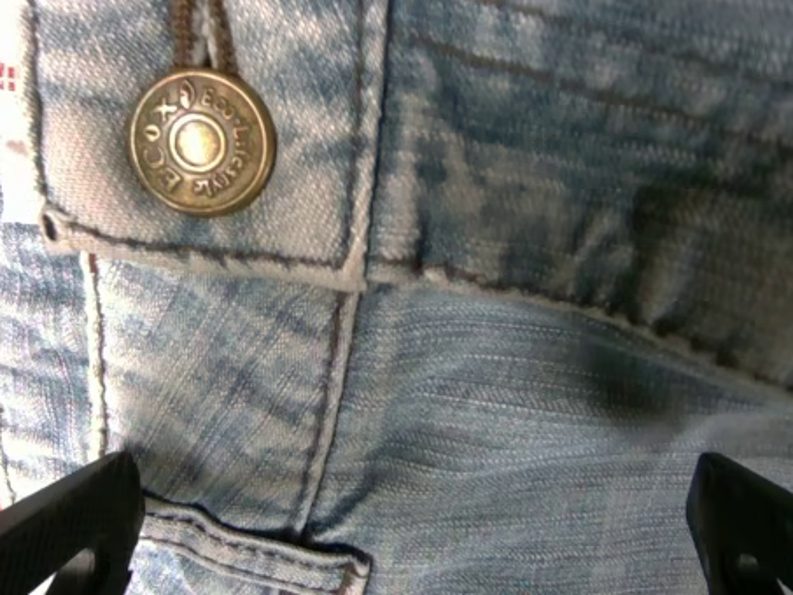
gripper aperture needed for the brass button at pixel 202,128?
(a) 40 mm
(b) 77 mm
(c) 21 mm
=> (c)
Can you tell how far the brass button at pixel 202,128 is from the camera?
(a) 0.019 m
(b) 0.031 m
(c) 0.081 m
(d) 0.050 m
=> (c)
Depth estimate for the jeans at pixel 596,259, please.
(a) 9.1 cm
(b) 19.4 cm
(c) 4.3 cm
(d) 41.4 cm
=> (a)
